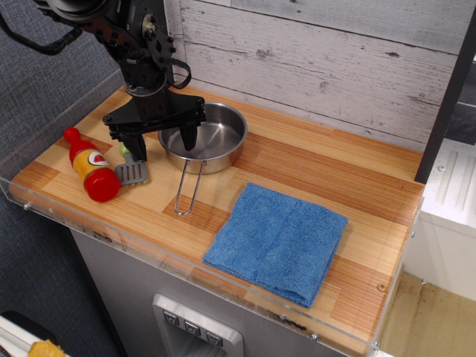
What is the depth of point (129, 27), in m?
0.329
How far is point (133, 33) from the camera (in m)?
0.337
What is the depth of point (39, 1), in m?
0.299
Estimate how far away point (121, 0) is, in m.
0.326
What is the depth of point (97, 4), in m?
0.281
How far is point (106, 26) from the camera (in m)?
0.319
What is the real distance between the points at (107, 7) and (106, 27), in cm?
2.0
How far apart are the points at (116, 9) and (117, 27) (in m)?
0.012
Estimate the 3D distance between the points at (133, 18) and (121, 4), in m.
0.012
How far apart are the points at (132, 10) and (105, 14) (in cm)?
2.8
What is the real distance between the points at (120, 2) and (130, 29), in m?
0.019
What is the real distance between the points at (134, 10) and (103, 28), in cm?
2.6
